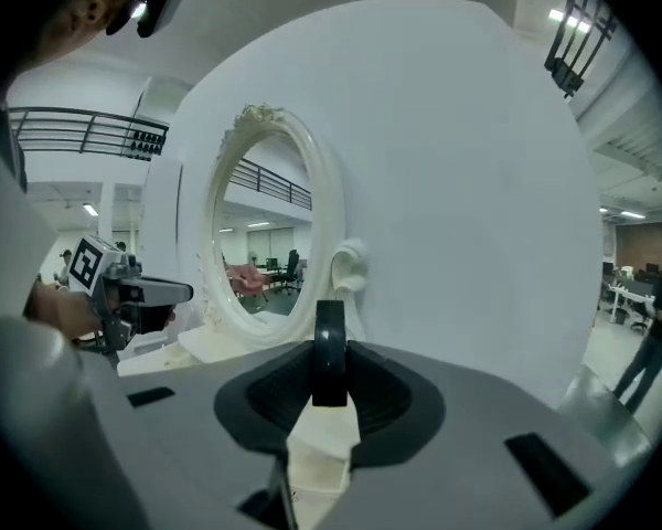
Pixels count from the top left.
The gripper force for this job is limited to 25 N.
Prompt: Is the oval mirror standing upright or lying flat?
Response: The oval mirror is standing upright.

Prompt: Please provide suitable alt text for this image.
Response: Wrist-camera view of a gripper in front of a decorative white-framed mirror in an office.

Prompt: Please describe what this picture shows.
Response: A fisheye view over a grey and black gripper shows an ornate white oval mirror before a plain white panel, with a second gripper bearing a black-and-white marker at the left and an office space in the background.

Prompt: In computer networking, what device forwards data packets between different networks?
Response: A router

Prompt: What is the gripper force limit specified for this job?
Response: The gripper force limit is 25 N.

Prompt: distance from camera to the surface at (235, 364)?
Response: 67 mm

